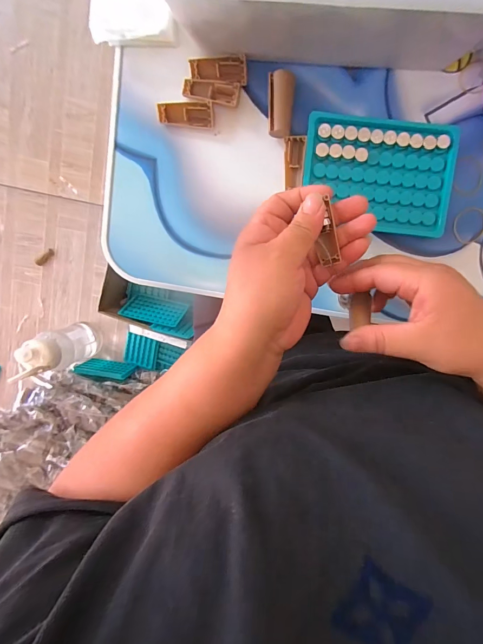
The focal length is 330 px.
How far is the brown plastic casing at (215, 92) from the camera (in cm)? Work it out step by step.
Edge pixels: (182, 88), (239, 96)
Real span ≈ 5.1 cm
Apparent span = √((239 − 182)² + (96 − 88)²) = 58 px
Depth = focal length × real span / apparent span = 330 × 5.1 / 58 = 29.0 cm
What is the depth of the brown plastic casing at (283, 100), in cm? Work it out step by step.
Edge pixels: (282, 69), (279, 138)
Real span ≈ 6.1 cm
Apparent span = √((282 − 279)² + (138 − 69)²) = 69 px
Depth = focal length × real span / apparent span = 330 × 6.1 / 69 = 29.2 cm
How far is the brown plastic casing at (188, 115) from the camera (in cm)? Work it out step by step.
Edge pixels: (157, 113), (213, 115)
Real span ≈ 5.0 cm
Apparent span = √((213 − 157)² + (115 − 113)²) = 56 px
Depth = focal length × real span / apparent span = 330 × 5.0 / 56 = 29.5 cm
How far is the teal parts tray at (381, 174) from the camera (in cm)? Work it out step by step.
Edge pixels: (303, 164), (453, 182)
Real span ≈ 13.5 cm
Apparent span = √((453 − 303)² + (182 − 164)²) = 151 px
Depth = focal length × real span / apparent span = 330 × 13.5 / 151 = 29.5 cm
